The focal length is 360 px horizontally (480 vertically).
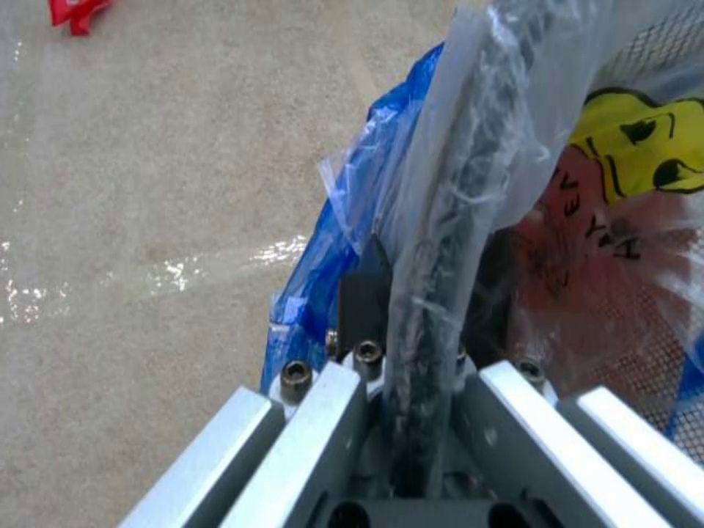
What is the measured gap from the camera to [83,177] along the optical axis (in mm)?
545

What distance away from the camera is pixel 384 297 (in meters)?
0.121

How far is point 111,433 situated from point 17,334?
6.21 inches

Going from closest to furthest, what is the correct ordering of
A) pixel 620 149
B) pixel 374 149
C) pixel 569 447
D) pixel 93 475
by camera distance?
pixel 569 447, pixel 374 149, pixel 620 149, pixel 93 475

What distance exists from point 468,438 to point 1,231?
0.647 m

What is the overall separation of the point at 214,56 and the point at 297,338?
0.715m

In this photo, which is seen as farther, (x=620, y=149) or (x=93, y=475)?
(x=93, y=475)

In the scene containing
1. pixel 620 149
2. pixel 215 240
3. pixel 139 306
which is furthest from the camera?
pixel 215 240

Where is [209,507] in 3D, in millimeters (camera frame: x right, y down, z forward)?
(-26, 34, 65)

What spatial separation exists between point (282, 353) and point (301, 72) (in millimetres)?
689

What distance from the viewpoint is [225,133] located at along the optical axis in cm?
63.6

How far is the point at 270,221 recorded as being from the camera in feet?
1.877

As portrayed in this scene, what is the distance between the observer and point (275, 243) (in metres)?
0.554

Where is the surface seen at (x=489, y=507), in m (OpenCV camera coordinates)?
(0.024, 0.032, 0.063)

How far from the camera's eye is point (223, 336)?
47.9 centimetres

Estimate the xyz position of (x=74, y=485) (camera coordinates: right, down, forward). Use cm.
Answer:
(-29.7, 18.0, 37.9)

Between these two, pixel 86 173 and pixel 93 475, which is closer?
pixel 93 475

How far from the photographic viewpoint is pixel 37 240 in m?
0.489

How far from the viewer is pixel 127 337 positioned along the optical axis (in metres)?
0.456

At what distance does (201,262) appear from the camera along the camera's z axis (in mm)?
519

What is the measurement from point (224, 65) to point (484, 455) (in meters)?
0.763

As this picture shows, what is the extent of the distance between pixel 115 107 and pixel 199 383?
1.382 ft

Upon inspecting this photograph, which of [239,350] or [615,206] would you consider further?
[239,350]
